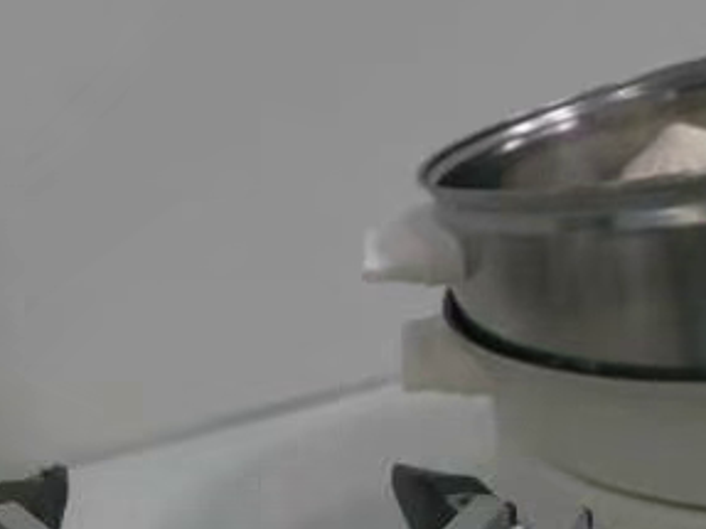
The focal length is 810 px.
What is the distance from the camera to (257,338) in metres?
0.721

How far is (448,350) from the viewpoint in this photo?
0.408 metres

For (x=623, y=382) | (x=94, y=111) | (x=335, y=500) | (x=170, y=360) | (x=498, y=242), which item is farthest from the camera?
(x=170, y=360)

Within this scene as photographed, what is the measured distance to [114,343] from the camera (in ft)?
2.327

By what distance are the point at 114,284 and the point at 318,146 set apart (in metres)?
0.215

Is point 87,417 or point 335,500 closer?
point 335,500

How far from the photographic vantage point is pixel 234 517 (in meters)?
0.569

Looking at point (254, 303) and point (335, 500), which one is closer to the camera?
point (335, 500)

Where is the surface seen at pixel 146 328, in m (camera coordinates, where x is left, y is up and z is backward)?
(0.187, -0.058, -0.709)

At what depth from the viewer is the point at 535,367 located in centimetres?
34.4

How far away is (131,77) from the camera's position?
65.9 centimetres

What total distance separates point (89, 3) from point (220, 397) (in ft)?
1.183

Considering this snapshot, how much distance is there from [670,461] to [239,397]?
18.34 inches

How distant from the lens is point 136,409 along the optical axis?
0.725 metres

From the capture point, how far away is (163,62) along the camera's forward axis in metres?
0.659

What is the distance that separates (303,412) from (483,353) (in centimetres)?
37.1

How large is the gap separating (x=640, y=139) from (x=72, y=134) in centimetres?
43.2

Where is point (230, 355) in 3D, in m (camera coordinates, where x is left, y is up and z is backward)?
(0.112, -0.082, -0.723)

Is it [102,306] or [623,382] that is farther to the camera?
[102,306]

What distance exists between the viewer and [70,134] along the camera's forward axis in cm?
66.4

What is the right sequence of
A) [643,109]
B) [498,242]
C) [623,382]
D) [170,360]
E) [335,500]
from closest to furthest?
[623,382]
[498,242]
[643,109]
[335,500]
[170,360]

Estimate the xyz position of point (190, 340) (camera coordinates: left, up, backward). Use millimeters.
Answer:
(147, -69, -716)

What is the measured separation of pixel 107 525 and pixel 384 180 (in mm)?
359
